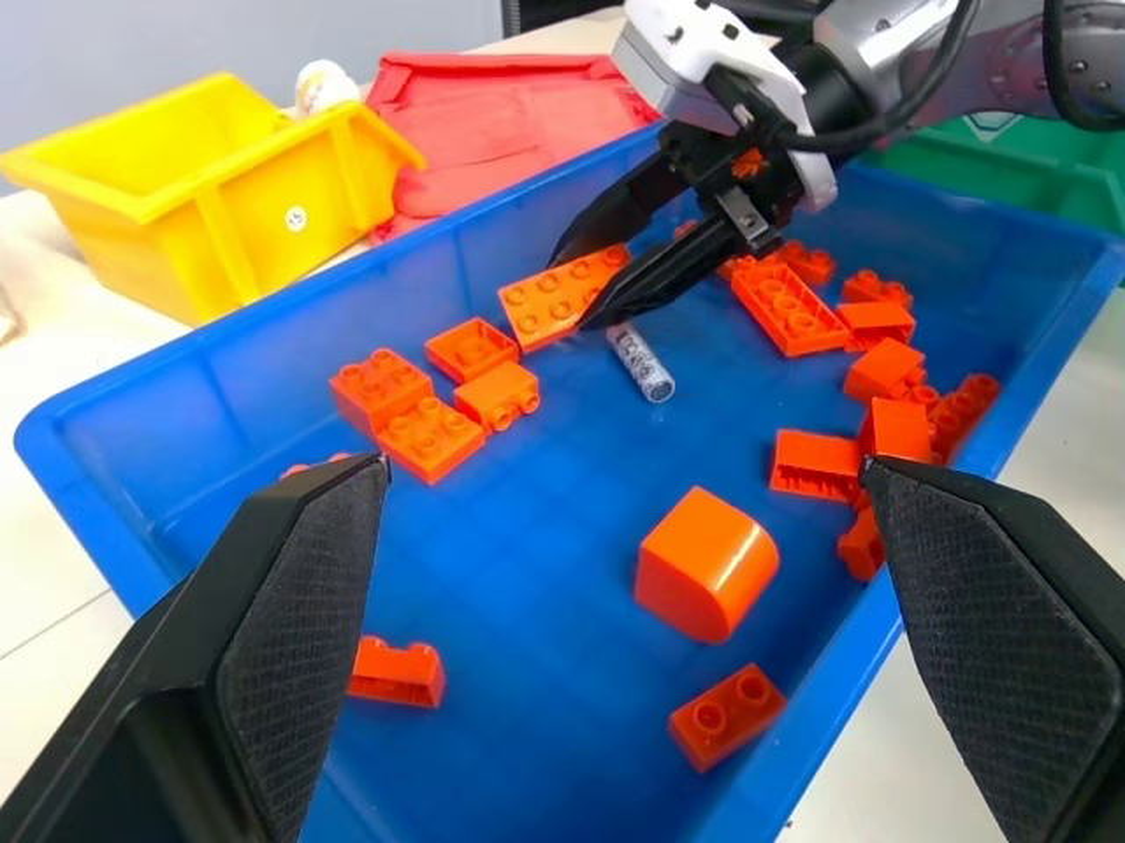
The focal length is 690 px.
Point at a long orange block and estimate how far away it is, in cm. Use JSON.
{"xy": [389, 675], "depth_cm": 19.4}
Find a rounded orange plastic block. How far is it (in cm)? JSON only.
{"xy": [709, 557], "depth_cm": 20.1}
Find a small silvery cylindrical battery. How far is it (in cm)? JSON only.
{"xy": [630, 346], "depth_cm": 30.4}
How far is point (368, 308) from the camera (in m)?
0.283
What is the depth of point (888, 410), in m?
0.245
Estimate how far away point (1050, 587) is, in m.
0.064
